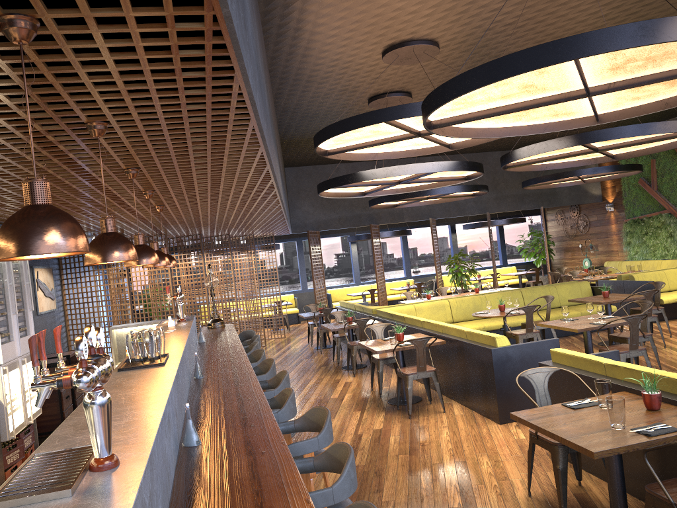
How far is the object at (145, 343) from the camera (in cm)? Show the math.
Edges: (145, 329), (147, 361)
Real size ≈ 20.3 cm
Size in the image = √((147 − 145)² + (361 − 329)²) = 32 px
Focal length ≈ 590 px
Depth = focal length × real size ÷ size in the image = 590 × 20.3 ÷ 32 = 374.3 cm
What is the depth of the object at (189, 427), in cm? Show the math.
Edges: (189, 403), (188, 447)
Real size ≈ 21.6 cm
Size in the image = √((189 − 188)² + (447 − 403)²) = 44 px
Depth = focal length × real size ÷ size in the image = 590 × 21.6 ÷ 44 = 289.6 cm
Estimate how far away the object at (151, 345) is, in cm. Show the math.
Edges: (150, 328), (153, 362)
Real size ≈ 21.3 cm
Size in the image = √((153 − 150)² + (362 − 328)²) = 34 px
Depth = focal length × real size ÷ size in the image = 590 × 21.3 ÷ 34 = 369.6 cm
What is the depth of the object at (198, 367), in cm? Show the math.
Edges: (197, 352), (196, 379)
Real size ≈ 21.7 cm
Size in the image = √((197 − 196)² + (379 − 352)²) = 27 px
Depth = focal length × real size ÷ size in the image = 590 × 21.7 ÷ 27 = 474.2 cm
